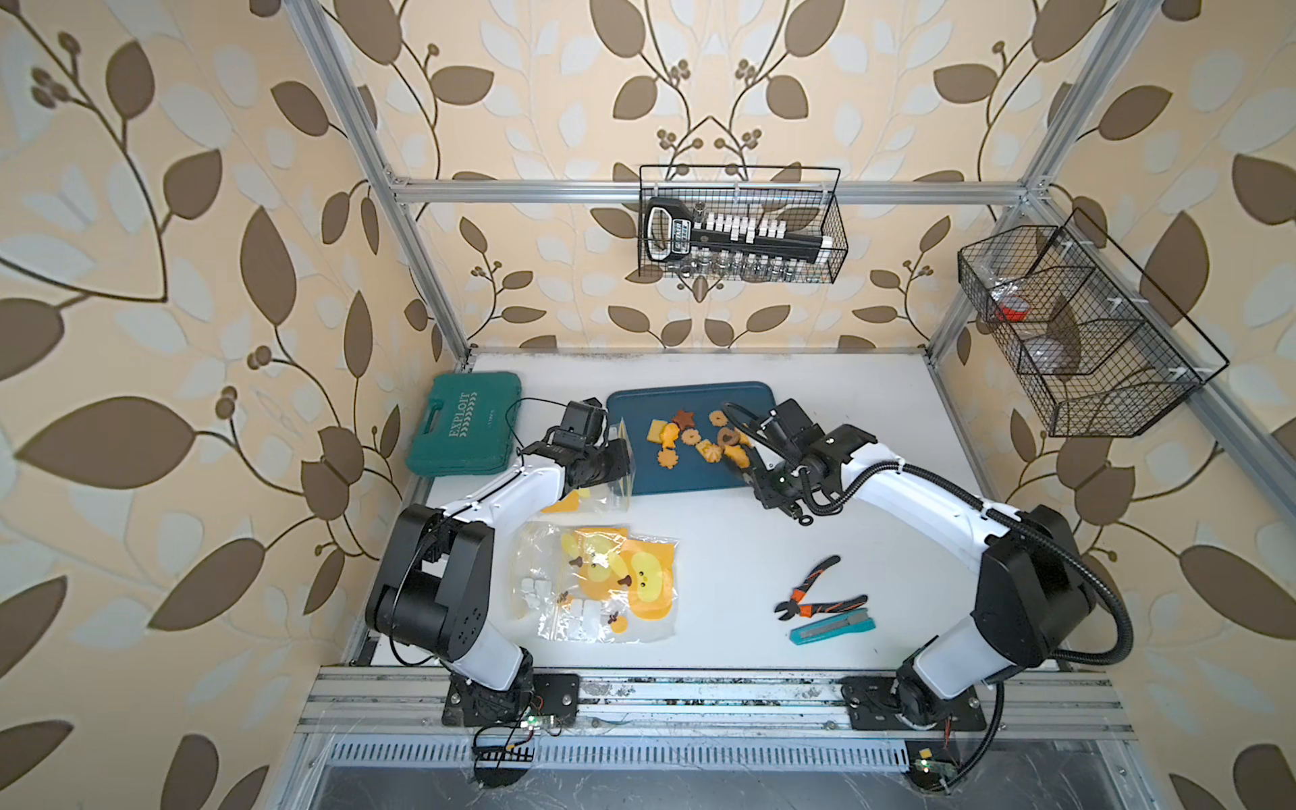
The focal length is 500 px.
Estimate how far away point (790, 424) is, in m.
0.691
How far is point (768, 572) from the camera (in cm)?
87.5
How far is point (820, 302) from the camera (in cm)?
115.9
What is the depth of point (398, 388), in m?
1.021
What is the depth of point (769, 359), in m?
1.222
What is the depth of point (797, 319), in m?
1.196
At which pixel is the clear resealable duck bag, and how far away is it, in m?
(610, 498), 0.912 m
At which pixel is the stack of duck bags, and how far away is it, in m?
(590, 584), 0.854 m
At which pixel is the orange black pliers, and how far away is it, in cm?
(796, 606), 83.6 cm
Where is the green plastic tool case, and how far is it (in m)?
(470, 420), 1.036 m
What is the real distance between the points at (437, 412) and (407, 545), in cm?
68.5
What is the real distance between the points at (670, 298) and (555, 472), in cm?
63.0
